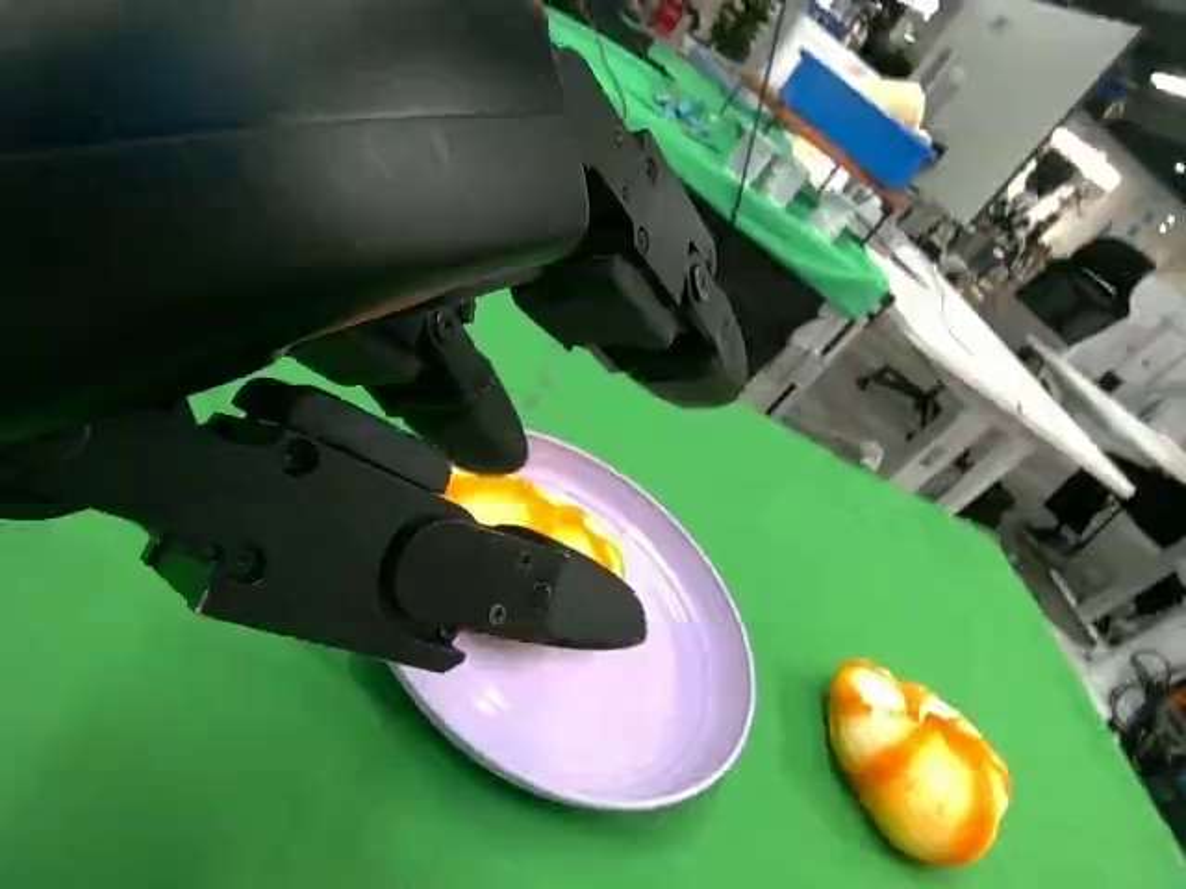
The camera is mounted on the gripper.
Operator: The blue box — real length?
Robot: Approximately 9.2 inches.
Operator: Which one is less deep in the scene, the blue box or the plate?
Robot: I'd say the plate.
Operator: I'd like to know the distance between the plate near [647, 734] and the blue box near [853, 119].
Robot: The distance is about 39.1 inches.
